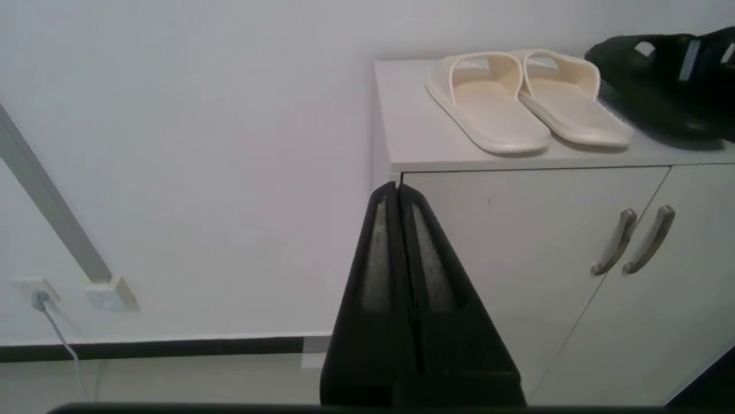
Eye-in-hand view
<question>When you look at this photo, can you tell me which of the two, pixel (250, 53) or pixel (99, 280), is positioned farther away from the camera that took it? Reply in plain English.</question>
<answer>Pixel (99, 280) is further.</answer>
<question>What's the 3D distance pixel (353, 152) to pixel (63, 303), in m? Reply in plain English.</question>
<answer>The distance is about 0.651 meters.</answer>
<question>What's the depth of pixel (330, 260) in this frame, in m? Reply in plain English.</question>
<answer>Its depth is about 0.689 meters.</answer>
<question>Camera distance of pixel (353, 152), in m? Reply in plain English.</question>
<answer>Close to 0.560 meters.</answer>
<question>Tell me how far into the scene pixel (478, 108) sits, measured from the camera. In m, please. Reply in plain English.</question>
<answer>0.331 meters, roughly.</answer>
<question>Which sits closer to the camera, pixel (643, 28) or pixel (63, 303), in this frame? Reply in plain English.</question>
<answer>That would be pixel (643, 28).</answer>
